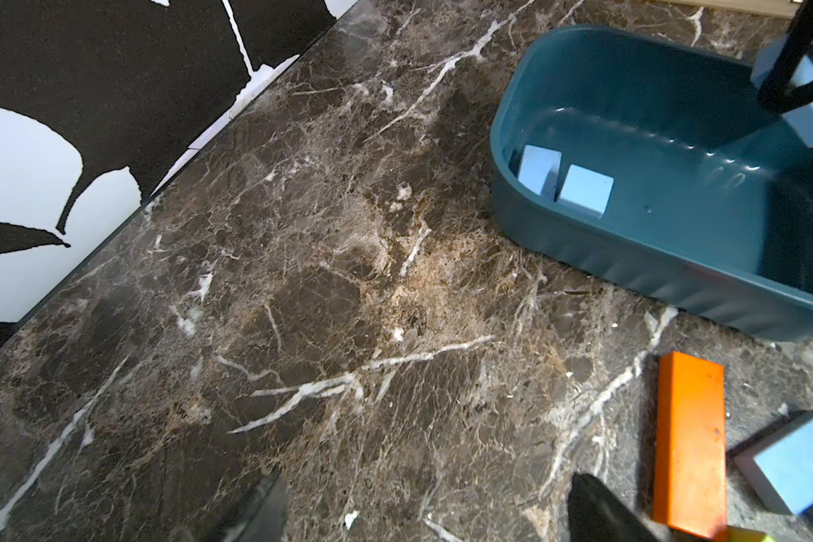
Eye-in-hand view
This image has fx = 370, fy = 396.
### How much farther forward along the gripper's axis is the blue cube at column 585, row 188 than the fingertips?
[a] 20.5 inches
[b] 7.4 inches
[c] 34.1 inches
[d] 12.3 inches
b

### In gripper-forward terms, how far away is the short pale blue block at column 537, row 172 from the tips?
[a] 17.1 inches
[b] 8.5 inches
b

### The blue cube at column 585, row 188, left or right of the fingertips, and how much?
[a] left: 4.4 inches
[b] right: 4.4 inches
b

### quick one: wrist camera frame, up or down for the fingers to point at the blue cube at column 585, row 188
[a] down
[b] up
b

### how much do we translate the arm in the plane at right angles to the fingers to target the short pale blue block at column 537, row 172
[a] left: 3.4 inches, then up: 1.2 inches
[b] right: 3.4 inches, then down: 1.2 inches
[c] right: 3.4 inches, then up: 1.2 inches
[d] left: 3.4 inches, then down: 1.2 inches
c

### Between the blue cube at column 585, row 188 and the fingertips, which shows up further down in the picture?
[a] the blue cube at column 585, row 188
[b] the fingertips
b

